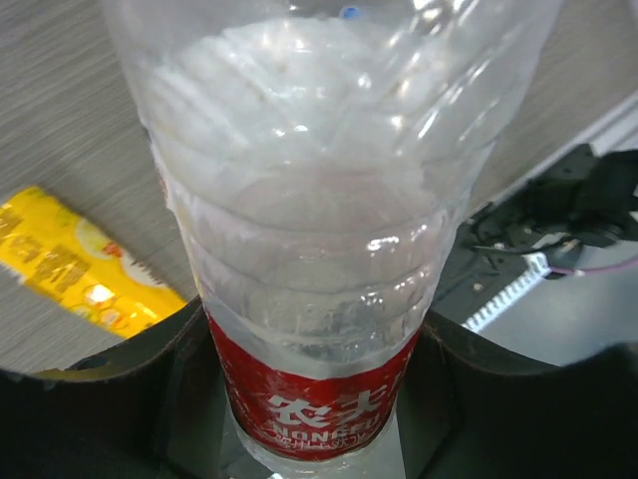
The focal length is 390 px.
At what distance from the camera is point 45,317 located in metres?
0.350

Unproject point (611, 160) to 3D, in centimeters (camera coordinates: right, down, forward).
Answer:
(27.8, -7.8, 36.9)

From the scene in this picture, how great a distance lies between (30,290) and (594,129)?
2.179 ft

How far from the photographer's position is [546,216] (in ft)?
1.456

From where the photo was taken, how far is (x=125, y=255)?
325 millimetres

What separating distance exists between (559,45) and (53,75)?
55.4 cm

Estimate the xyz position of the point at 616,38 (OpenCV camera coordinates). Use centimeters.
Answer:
(38.3, -26.3, 50.1)

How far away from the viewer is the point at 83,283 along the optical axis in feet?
0.980

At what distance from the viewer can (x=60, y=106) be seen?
338 mm

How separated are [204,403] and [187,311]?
2.5 cm

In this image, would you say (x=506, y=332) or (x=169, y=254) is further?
(x=506, y=332)

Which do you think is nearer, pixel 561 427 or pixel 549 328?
pixel 561 427

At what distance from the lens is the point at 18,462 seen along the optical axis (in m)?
0.043

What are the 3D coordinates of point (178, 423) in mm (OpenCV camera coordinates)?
(-30, 38, 81)

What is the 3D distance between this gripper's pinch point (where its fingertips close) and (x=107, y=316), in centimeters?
23.6

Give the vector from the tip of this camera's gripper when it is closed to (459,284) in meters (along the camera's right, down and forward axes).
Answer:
(0.169, 0.033, 0.316)

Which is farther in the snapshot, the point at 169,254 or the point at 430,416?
the point at 169,254

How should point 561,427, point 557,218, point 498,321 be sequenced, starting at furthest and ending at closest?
point 498,321
point 557,218
point 561,427

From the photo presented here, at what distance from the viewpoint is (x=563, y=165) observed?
19.09 inches

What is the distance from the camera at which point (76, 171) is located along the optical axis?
34.5cm

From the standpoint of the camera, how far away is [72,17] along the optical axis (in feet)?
1.097

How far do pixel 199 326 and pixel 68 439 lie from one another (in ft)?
0.162

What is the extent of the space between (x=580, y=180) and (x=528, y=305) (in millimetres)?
170

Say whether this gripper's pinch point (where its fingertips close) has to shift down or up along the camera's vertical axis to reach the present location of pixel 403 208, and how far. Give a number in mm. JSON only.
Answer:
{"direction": "up", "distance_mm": 23}

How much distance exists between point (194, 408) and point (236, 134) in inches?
2.78

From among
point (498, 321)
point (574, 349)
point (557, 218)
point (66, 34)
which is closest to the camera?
point (66, 34)

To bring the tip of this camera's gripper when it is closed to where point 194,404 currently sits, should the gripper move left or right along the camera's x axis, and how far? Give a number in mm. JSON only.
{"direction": "left", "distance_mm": 26}
